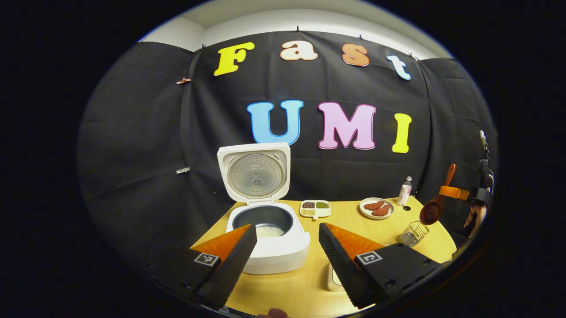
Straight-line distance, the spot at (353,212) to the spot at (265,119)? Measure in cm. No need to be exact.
~76 cm
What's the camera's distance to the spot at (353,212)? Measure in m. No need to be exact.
The spot at (353,212) sits about 0.63 m away.
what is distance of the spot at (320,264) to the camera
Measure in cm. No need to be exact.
Somewhere near 33 cm.
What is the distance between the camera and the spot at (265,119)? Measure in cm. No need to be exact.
Roughly 78 cm.
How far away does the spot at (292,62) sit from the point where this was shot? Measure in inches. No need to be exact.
26 in or so.
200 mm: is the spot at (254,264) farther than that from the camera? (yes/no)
yes
